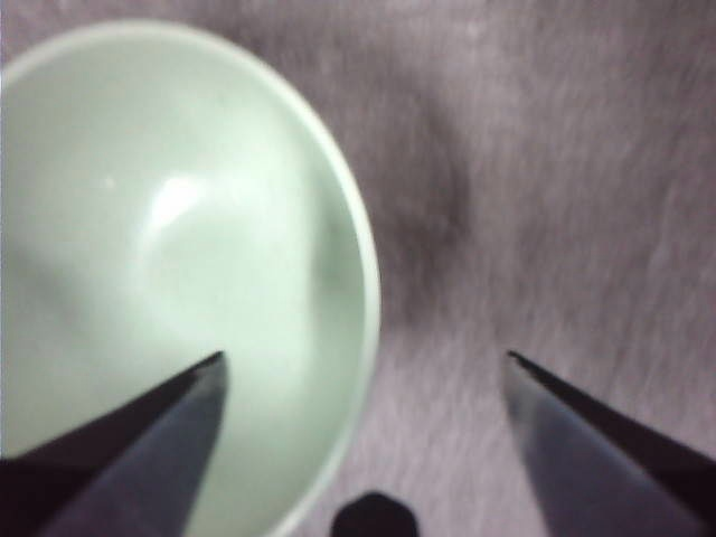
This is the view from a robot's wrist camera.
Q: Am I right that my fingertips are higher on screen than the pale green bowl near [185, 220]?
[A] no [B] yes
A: A
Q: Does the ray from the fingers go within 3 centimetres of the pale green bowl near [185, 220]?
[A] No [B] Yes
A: A
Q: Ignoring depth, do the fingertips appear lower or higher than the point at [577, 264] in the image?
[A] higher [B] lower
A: B
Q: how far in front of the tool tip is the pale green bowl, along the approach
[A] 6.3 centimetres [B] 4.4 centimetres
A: A
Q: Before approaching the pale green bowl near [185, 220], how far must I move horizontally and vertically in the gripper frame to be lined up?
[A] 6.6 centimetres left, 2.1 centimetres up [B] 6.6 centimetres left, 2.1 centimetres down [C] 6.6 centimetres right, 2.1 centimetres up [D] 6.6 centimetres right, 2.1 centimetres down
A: A
